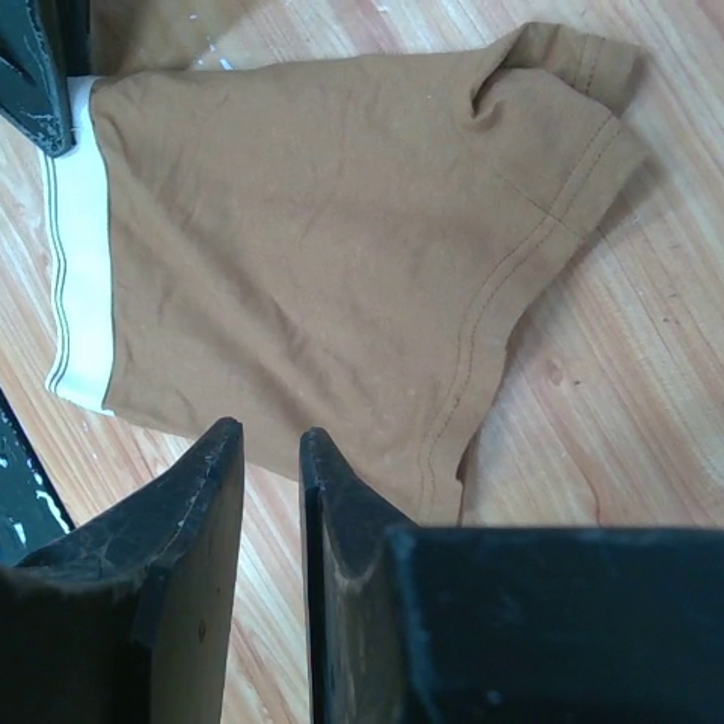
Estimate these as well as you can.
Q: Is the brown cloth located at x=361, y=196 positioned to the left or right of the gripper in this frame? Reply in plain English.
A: The answer is right.
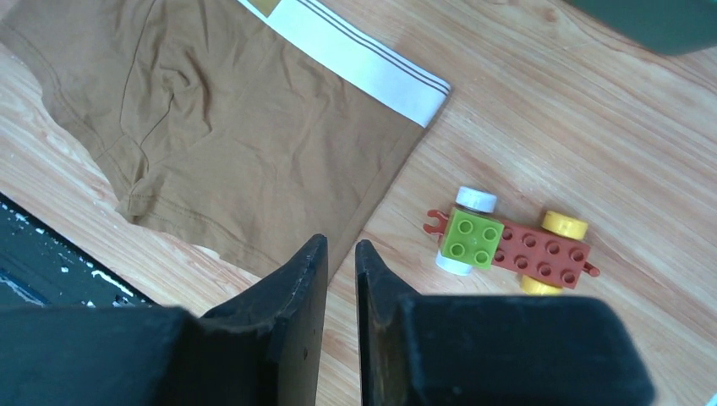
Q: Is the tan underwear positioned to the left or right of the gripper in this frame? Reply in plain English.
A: The answer is left.
